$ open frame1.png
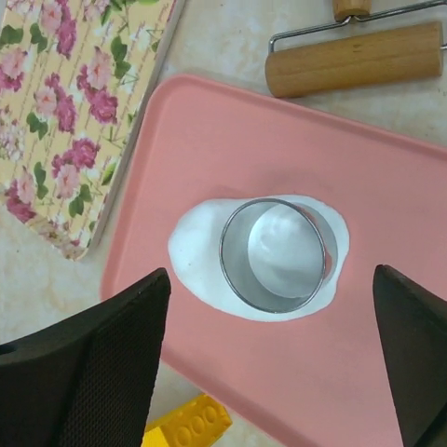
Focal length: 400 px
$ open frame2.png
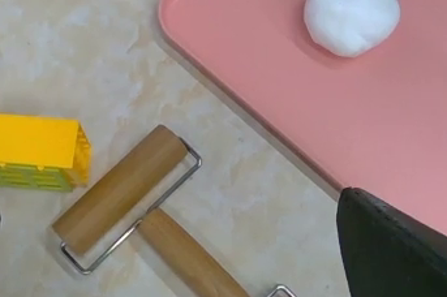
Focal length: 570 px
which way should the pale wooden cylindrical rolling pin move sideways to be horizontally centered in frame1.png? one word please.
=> Left
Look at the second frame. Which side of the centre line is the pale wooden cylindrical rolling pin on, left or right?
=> Left
